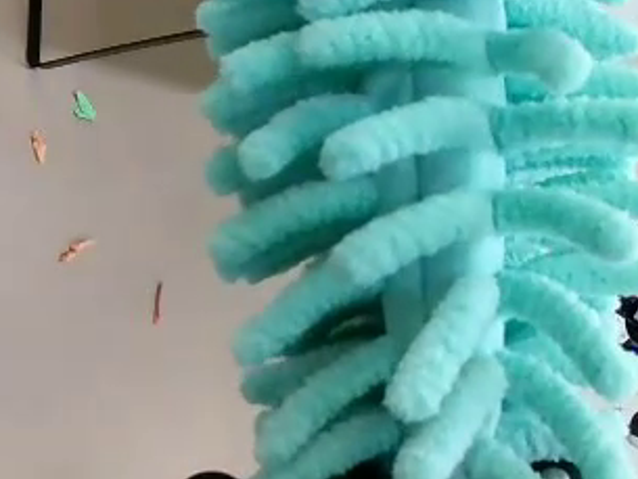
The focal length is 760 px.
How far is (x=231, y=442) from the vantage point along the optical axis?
687mm

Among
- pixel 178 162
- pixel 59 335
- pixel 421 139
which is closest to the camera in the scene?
pixel 421 139

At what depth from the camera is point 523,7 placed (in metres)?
0.094

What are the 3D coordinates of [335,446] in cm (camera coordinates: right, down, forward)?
(0.2, 2.8, 9.8)

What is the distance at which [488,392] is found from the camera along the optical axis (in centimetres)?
9.6

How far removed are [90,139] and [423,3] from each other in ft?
1.532

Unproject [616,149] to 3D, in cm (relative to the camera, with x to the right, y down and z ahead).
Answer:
(4.1, -1.2, 9.9)

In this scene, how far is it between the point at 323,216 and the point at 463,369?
0.089 feet

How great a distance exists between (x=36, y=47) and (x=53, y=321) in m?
0.178

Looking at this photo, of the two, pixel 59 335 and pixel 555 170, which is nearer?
pixel 555 170

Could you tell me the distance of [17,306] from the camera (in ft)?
1.461

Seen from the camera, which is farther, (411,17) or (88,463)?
(88,463)

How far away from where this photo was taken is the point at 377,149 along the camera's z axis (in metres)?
0.089

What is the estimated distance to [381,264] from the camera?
9.1 centimetres

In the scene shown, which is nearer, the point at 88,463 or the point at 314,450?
the point at 314,450

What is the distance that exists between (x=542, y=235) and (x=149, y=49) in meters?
0.548

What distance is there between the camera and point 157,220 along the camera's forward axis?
60.3 cm

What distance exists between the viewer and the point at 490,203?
3.74 inches

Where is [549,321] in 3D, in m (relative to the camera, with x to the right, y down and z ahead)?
(0.031, 0.011, 0.098)

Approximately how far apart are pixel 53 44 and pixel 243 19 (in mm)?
431

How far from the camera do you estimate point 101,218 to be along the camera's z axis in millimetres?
533

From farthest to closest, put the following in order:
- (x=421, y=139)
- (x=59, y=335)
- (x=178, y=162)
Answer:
(x=178, y=162)
(x=59, y=335)
(x=421, y=139)
